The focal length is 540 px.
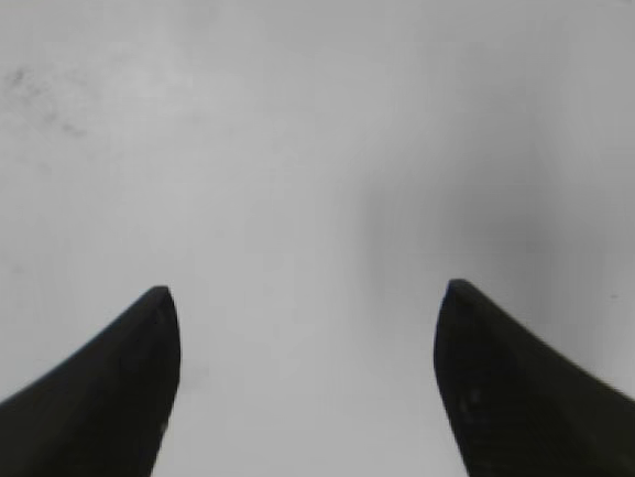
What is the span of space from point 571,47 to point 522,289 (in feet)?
0.481

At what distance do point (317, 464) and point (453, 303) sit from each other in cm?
28.9

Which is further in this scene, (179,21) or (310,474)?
(310,474)

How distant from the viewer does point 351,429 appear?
36.0 centimetres

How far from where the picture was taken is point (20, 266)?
331 mm

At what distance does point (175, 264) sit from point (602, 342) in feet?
0.899

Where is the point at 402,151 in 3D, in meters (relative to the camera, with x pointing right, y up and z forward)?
(0.051, 0.052, 0.322)

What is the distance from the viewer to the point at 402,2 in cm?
30.4

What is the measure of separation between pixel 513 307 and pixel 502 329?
26.3cm

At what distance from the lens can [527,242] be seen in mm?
335

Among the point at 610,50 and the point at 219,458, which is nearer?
the point at 610,50

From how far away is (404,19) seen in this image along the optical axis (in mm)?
306

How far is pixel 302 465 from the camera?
0.365 m

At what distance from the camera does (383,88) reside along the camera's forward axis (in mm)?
314

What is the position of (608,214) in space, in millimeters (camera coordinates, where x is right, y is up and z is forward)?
(178, 15, 332)

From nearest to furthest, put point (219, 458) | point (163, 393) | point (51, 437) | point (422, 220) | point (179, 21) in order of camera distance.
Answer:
point (51, 437) < point (163, 393) < point (179, 21) < point (422, 220) < point (219, 458)

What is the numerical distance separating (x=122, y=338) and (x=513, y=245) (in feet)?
0.943

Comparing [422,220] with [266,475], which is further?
[266,475]

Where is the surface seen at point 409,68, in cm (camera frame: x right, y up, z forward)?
(5.4, 9.9, 31.2)

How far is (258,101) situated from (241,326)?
0.457ft

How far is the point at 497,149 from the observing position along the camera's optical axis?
32.3 cm

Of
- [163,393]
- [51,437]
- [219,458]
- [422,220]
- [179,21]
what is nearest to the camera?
[51,437]

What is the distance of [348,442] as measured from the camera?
0.362 m
